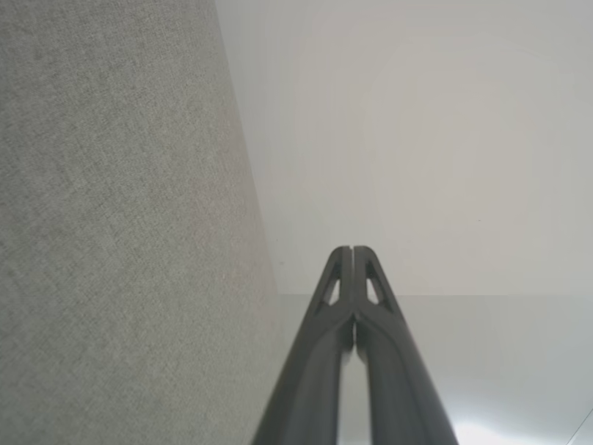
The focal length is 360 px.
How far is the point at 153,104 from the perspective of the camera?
0.23 m

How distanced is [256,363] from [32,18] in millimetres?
378

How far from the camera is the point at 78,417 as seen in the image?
7.48 inches

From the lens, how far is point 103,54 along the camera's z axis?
0.631ft

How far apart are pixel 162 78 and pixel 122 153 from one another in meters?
0.07

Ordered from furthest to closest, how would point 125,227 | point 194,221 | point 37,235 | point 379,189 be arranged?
point 379,189
point 194,221
point 125,227
point 37,235

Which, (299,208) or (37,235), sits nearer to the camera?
(37,235)

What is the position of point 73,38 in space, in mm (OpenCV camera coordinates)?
(-101, -84, 174)

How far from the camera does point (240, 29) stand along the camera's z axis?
52.5cm

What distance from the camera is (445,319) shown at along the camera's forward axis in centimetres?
79.3

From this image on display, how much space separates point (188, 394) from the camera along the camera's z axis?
0.28 m

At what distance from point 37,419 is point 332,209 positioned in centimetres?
57.0

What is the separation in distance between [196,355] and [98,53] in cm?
21.1

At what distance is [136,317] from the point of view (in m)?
0.23

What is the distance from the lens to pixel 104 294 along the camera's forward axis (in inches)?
7.92

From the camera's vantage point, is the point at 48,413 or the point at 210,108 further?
the point at 210,108

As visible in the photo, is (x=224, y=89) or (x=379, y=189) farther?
(x=379, y=189)

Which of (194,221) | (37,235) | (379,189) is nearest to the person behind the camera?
(37,235)

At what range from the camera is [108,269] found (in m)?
0.20

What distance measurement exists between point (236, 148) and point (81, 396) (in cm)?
25.4

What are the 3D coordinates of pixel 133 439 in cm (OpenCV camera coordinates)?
(-9.2, 12.4, 22.9)

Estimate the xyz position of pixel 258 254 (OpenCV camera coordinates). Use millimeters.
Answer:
(-43, 37, 450)

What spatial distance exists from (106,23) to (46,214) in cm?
10.3
